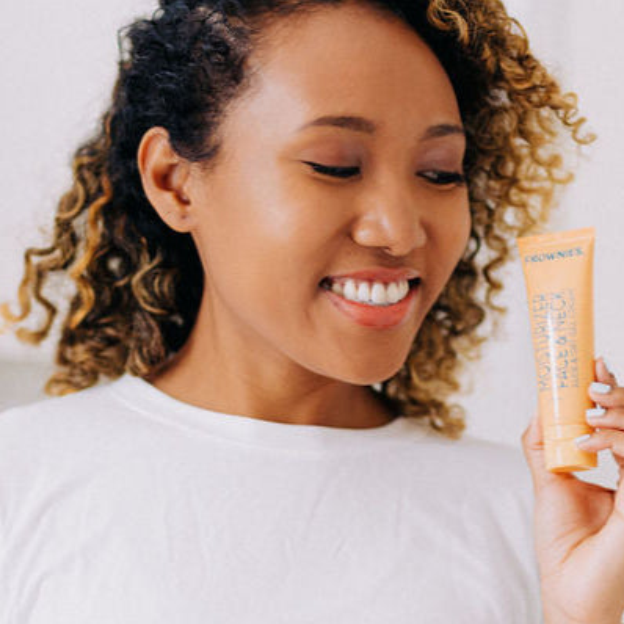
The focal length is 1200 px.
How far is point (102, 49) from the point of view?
3.60 ft

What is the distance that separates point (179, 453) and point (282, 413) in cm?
7

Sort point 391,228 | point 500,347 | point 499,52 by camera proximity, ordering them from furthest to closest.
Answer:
point 500,347, point 499,52, point 391,228

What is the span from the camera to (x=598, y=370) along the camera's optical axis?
600 mm

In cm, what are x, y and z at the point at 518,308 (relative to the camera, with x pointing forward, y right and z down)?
(98, 17, 0)

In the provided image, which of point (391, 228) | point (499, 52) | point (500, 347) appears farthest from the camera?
point (500, 347)

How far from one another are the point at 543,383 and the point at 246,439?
178mm

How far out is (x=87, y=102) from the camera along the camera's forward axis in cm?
110

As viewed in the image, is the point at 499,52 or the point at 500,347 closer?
the point at 499,52

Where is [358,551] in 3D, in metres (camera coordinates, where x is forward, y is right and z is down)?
(0.66, 0.03, 0.13)

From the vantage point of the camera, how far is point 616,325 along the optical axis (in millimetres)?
1051

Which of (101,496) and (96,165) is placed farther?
(96,165)

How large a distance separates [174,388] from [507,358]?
35 centimetres

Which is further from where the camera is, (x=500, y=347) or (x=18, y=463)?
(x=500, y=347)

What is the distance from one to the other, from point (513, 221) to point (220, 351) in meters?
0.28

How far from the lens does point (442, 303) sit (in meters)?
0.82

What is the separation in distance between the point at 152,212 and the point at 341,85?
0.21 m

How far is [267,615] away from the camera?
0.63 m

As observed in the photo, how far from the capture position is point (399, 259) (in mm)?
619

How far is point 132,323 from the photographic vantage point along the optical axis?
79 cm

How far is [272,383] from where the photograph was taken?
2.28 ft

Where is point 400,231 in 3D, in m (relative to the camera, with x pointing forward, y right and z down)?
(0.60, 0.04, -0.04)

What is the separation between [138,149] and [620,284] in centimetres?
51
